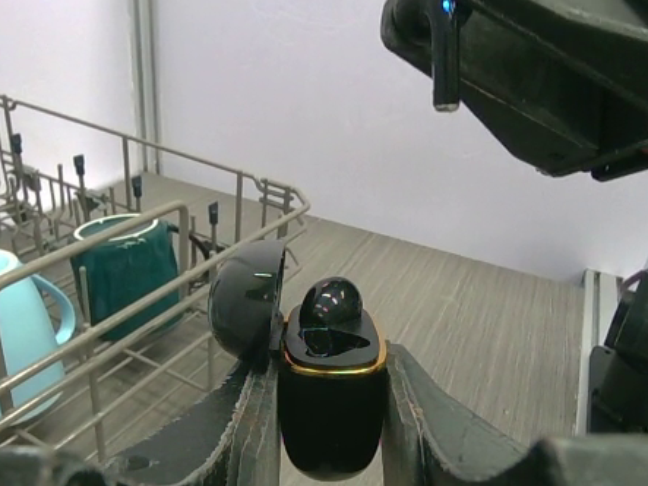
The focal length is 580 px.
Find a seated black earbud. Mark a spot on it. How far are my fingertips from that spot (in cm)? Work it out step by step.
Where the fingertips would meet: pixel (332, 354), depth ~ 14.9 cm
Seated black earbud: pixel (332, 376), depth ~ 11.8 cm
Ahead = object depth - fingertip depth = 11.8 - 14.9 = -3.1 cm
Right of the fingertips ~ 0.1 cm
Down from the fingertips ~ 0.1 cm
Total distance = sqrt(ahead**2 + right**2 + down**2) = sqrt((-3.1)**2 + 0.1**2 + 0.1**2) = 3.1 cm
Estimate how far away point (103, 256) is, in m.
0.451
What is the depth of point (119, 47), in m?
0.867
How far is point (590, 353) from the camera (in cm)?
61.1
